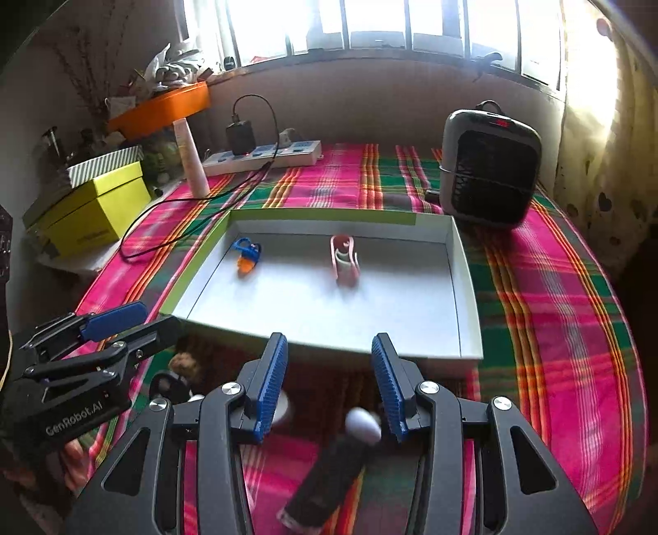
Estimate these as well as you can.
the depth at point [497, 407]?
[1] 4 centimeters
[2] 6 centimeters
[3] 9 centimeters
[2] 6 centimeters
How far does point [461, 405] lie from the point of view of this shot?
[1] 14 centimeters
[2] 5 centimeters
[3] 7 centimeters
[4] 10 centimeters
[3] 7 centimeters
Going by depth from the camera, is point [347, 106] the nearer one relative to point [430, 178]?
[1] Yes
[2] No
[2] No
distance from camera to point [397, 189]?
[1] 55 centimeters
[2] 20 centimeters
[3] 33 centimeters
[3] 33 centimeters
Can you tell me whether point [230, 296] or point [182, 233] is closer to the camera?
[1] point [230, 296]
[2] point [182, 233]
[1] point [230, 296]
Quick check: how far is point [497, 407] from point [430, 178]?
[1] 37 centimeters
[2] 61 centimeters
[1] 37 centimeters
